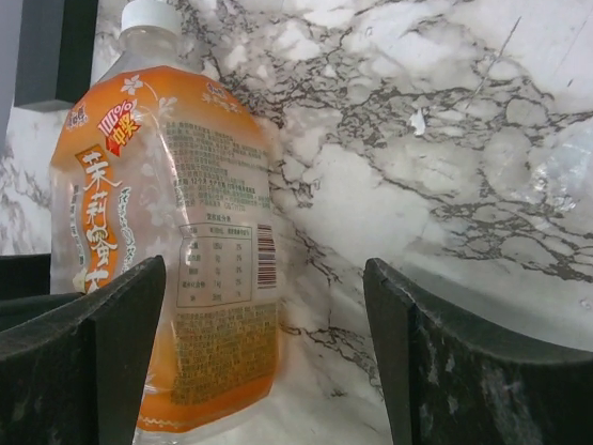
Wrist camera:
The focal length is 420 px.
> Tell me if the point at (165, 41) is farther away than the point at (434, 203). Yes or no?
yes
> For this photo, is the point at (438, 104) or the point at (37, 240) closer to the camera? Answer in a sentence.
The closer one is the point at (438, 104).
> Is the point at (472, 363) farther from the camera than the point at (223, 92)? Yes or no?
no
> How far does the point at (180, 101) lie from the point of view of this shot? [cm] Answer in a sentence.
I'd estimate 15.6 centimetres.
